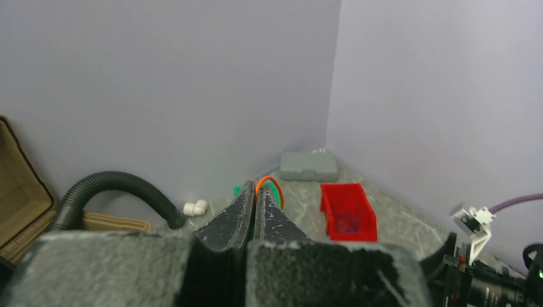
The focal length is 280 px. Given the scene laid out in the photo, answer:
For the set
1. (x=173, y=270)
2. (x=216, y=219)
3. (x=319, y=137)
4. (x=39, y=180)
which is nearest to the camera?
(x=173, y=270)

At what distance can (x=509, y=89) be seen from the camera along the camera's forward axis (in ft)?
1.919

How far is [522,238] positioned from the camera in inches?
26.04

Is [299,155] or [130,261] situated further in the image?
[299,155]

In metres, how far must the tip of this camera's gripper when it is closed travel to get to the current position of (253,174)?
0.817

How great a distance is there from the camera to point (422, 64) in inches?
27.91

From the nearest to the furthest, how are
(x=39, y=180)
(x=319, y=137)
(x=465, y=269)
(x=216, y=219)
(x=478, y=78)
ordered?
(x=216, y=219), (x=465, y=269), (x=39, y=180), (x=478, y=78), (x=319, y=137)

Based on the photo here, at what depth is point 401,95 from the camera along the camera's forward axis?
783 mm

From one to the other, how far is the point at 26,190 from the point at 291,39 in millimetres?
738

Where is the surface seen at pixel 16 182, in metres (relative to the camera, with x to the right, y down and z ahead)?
(-0.509, 0.055, 0.548)

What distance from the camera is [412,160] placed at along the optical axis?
2.713 feet

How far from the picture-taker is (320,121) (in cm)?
104.2

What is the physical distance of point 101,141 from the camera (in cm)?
62.2

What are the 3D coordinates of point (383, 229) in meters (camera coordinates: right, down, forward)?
(0.317, 0.209, 0.777)

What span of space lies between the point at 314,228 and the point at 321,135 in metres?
0.420

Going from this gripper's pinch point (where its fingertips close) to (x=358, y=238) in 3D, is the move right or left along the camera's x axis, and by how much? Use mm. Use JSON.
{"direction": "right", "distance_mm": 229}

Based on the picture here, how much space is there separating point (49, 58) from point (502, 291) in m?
0.803

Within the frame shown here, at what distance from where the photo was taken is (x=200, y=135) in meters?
0.768

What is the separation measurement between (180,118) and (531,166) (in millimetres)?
820

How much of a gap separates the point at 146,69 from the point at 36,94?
207 millimetres

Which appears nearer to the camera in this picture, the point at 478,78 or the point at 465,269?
the point at 465,269

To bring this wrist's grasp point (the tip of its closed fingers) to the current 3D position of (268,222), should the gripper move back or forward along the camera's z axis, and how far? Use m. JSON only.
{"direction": "back", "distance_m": 0.060}

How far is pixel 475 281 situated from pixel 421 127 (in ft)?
1.649

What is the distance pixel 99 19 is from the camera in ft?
1.719

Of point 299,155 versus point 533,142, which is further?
point 299,155

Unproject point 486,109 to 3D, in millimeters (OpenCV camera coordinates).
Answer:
(496, -107, 629)

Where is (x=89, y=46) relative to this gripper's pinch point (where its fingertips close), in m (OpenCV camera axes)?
(-0.347, -0.230, 0.383)
